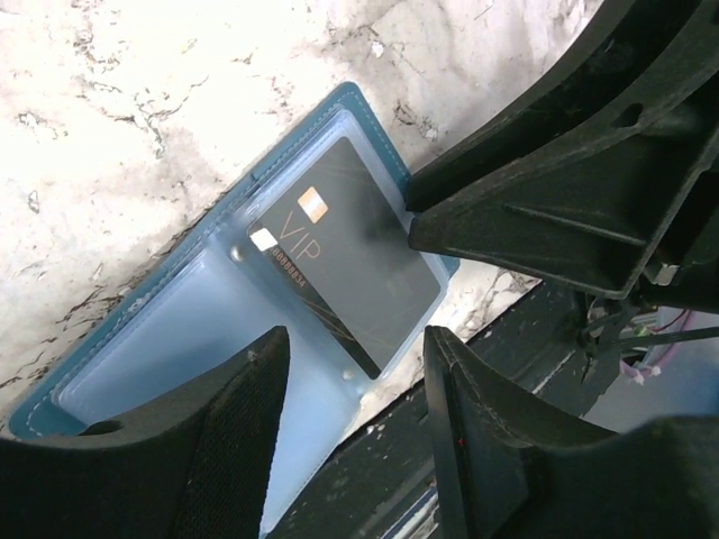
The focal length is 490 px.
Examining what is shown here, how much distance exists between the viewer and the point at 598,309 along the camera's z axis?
34.3cm

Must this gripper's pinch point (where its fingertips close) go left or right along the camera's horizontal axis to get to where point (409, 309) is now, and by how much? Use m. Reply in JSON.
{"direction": "right", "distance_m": 0.023}

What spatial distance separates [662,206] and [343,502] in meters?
0.177

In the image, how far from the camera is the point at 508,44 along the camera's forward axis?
0.833ft

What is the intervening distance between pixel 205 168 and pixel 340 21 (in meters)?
0.080

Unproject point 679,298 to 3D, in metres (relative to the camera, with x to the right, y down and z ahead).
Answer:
(0.240, 0.021, 0.352)

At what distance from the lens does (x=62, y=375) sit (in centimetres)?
13.8

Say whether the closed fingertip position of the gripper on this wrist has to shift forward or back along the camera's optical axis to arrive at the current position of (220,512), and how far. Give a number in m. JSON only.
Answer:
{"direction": "back", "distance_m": 0.067}

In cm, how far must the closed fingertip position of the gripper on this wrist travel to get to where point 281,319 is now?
3.9

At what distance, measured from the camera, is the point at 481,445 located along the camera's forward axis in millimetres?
71

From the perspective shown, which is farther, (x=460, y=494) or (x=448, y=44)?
(x=448, y=44)

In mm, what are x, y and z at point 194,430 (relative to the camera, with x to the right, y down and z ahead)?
(-25, 24, 74)

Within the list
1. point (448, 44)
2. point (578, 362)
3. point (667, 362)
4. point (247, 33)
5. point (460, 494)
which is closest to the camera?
point (460, 494)

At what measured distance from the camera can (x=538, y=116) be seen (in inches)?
7.08

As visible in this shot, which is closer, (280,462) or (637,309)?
(280,462)

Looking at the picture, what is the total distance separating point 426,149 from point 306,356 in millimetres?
109

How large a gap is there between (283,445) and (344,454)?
0.043 metres

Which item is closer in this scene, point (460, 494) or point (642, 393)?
point (460, 494)

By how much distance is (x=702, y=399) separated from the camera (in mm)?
570

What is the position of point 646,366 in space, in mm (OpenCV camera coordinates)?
(255, 86, 418)

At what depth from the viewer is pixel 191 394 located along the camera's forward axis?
9.1cm

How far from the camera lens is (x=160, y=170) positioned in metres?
0.152

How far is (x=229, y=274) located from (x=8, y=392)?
0.067m

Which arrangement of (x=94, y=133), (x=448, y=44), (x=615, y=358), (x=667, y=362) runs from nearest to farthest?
(x=94, y=133)
(x=448, y=44)
(x=615, y=358)
(x=667, y=362)

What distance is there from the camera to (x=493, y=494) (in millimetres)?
65

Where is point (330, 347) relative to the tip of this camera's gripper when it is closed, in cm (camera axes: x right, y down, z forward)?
(-1.0, 1.0, 4.1)

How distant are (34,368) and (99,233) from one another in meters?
0.041
